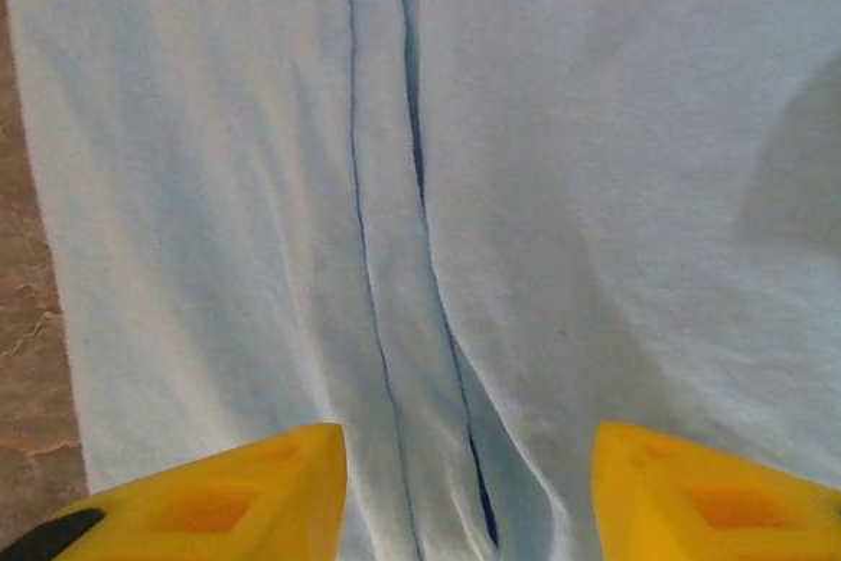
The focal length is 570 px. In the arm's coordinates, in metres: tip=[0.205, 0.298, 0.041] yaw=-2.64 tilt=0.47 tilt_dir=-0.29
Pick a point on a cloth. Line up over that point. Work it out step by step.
Cloth: at (469, 179)
Spot straight below the gripper: (503, 401)
Offset right in the image ≈ -0.007 m
Offset up in the image ≈ 0.044 m
Image right, in the arm's axes = (cos(yaw), sin(yaw)) = (cos(-2.64), sin(-2.64)) = (-0.877, -0.481)
Image up, in the arm's axes = (-sin(yaw), cos(yaw)) = (0.481, -0.877)
Move = offset right × image right + offset up × image up = -0.007 × (-0.877, -0.481) + 0.044 × (0.481, -0.877) = (0.027, -0.035) m
New position = tip + move = (0.205, 0.298) + (0.027, -0.035) = (0.232, 0.263) m
Length of the move = √(0.027² + (-0.035)²) = 0.044 m
Lined up to begin with (within 0.02 m)? 0.044 ≥ 0.02, so no
